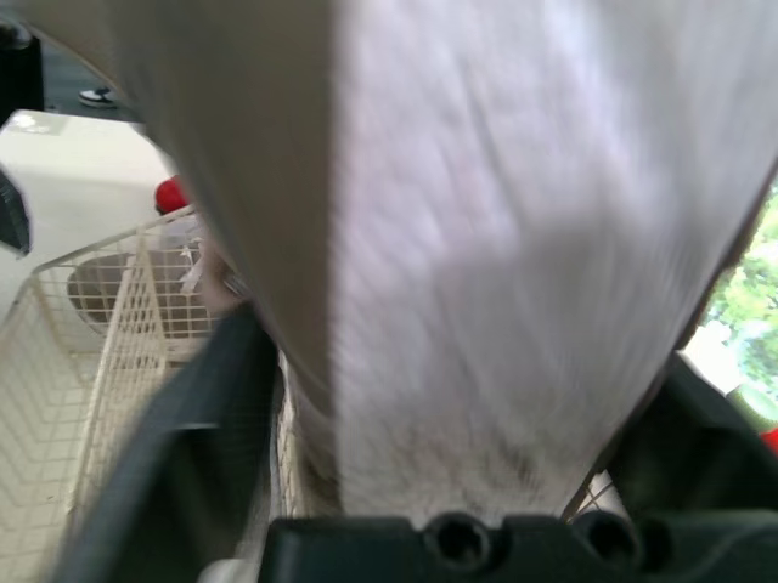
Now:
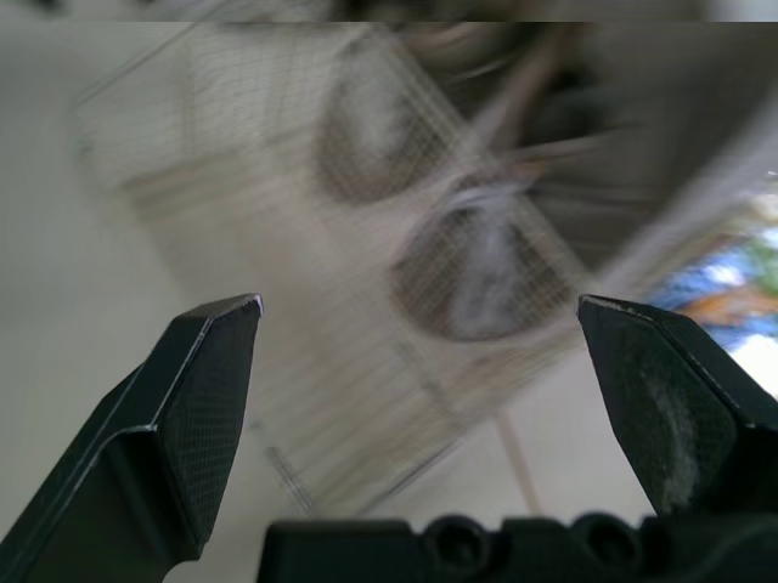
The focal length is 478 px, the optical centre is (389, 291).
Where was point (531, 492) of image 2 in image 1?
out of view
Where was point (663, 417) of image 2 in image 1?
on the gripper
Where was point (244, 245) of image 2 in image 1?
hidden
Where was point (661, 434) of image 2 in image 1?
on the gripper
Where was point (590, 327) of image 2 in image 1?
on the gripper
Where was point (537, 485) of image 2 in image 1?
out of view
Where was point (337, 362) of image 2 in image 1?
out of view
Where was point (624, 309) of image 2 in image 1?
on the gripper
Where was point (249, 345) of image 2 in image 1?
on the gripper
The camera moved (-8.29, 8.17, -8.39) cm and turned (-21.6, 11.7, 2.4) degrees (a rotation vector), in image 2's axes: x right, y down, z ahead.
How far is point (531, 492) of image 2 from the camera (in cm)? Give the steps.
In image 1: out of view, so can't triangulate
Estimated depth ≈ 33.2 cm
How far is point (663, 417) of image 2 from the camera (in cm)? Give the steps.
In image 1: it moves with the camera, so can't triangulate
Estimated depth ≈ 7.2 cm
